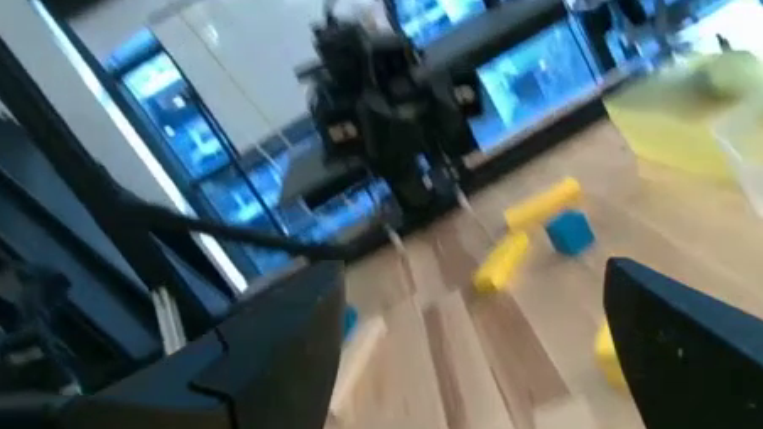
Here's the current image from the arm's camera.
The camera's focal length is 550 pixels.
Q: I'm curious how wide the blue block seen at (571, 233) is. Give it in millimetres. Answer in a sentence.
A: The blue block seen at (571, 233) has a width of 37 millimetres.
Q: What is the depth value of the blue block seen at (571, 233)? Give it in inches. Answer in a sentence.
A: The estimated depth of the blue block seen at (571, 233) from the camera is 19.7 inches.
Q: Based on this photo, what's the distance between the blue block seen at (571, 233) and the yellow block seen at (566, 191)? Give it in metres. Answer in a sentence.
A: The segment joining the blue block seen at (571, 233) and the yellow block seen at (566, 191) has a length of 0.118 metres.
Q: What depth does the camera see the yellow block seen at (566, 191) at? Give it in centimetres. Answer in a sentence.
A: The z-distance from the camera to the yellow block seen at (566, 191) is 61.1 centimetres.
